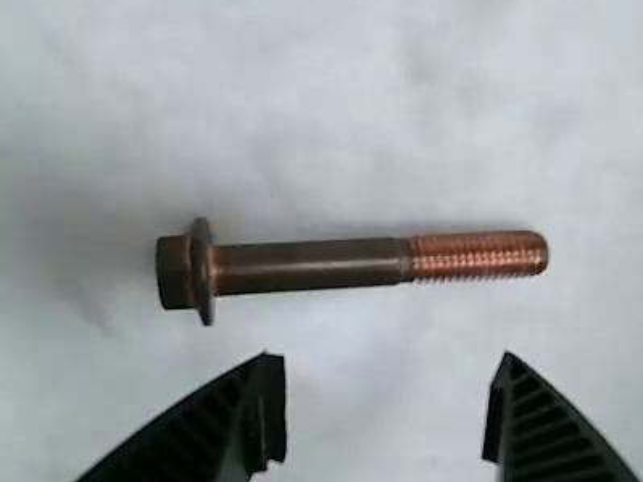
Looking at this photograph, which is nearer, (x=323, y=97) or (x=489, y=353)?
(x=323, y=97)

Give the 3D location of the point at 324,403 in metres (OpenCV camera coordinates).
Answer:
(0.001, 0.041, 0.180)

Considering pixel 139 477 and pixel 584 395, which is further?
pixel 584 395

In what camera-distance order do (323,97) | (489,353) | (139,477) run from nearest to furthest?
(139,477) < (323,97) < (489,353)

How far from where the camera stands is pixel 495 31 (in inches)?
5.37

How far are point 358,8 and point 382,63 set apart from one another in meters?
0.01

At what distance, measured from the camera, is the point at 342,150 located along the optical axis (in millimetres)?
146

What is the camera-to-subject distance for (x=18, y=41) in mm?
133

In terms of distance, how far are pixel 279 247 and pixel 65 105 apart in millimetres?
49

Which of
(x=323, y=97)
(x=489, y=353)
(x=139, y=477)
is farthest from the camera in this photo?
(x=489, y=353)

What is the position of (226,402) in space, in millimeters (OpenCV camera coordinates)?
(-16, 27, 119)

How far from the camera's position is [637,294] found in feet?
0.55

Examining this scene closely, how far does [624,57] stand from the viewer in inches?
5.50

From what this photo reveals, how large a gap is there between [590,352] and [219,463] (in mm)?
107

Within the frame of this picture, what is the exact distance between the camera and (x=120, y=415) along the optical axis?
17.9 cm

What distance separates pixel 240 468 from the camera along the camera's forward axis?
11.5cm

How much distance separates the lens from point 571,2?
13.4 cm

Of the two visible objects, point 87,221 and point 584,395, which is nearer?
point 87,221

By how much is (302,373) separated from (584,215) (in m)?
0.07

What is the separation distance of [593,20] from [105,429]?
14.4 centimetres

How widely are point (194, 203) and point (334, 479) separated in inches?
3.52

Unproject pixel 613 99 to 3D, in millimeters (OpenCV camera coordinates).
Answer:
(57, -28, 144)

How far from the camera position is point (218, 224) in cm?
15.3
